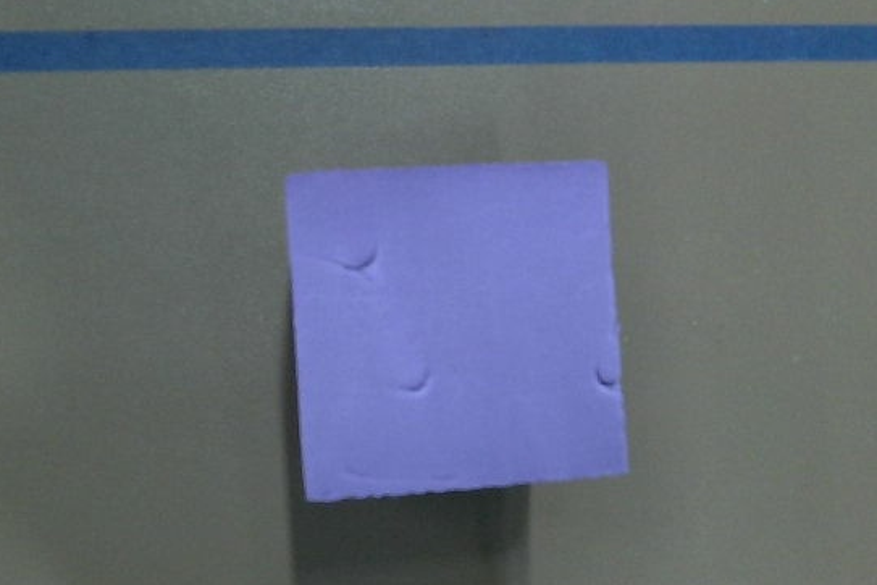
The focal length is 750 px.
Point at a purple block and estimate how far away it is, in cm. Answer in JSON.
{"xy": [457, 311], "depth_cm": 13.7}
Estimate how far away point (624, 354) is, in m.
0.202
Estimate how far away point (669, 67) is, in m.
0.202
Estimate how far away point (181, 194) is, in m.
0.190
